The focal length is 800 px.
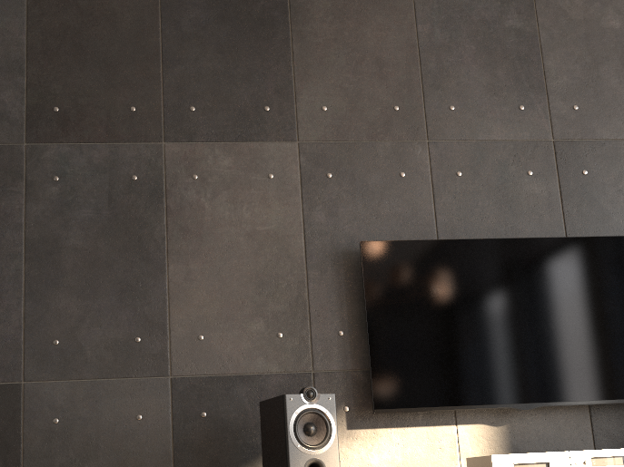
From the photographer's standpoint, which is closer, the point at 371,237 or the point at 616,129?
the point at 371,237

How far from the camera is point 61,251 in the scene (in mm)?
3259

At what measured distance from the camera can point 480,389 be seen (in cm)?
328

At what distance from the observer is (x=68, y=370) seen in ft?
10.2

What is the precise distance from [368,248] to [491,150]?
78 centimetres

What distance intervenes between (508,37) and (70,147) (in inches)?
81.4

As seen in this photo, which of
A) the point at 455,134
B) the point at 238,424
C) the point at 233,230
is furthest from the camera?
the point at 455,134

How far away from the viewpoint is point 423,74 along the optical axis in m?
3.78

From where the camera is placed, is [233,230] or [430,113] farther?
[430,113]

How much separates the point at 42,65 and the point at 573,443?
278 cm

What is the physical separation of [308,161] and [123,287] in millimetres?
970

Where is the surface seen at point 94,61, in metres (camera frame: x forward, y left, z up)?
(3.54, 0.95, 0.75)

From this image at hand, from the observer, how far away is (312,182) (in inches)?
139

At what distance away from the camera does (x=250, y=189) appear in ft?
11.4

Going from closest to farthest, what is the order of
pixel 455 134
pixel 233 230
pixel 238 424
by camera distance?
1. pixel 238 424
2. pixel 233 230
3. pixel 455 134

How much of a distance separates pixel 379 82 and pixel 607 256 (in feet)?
4.11

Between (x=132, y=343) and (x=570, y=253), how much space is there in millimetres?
1899

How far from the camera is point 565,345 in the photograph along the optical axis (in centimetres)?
340

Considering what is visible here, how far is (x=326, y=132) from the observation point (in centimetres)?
362

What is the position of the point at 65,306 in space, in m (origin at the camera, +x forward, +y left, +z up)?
(3.19, 1.00, -0.29)

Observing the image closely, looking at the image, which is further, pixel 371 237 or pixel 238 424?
pixel 371 237

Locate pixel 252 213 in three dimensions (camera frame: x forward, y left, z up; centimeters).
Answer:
(344, 26, 8)

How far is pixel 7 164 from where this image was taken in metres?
3.34
